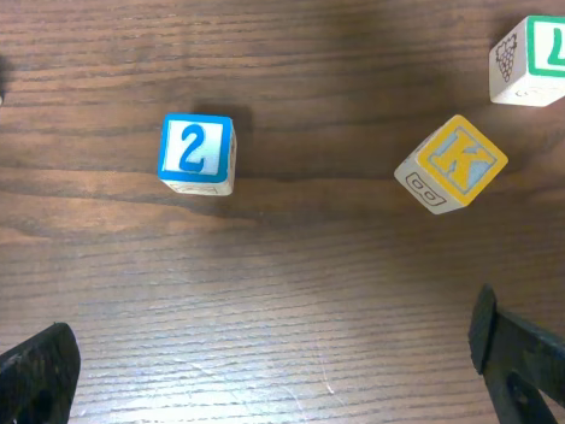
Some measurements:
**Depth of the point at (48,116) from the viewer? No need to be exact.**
8 inches

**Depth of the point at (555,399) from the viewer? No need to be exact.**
3 inches

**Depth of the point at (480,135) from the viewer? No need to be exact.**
7 inches

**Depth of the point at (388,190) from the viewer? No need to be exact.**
8 inches

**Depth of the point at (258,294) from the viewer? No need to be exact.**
7 inches

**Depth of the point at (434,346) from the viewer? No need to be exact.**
7 inches

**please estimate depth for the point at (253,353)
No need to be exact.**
7 inches

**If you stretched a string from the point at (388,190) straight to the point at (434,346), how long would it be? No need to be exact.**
3 inches

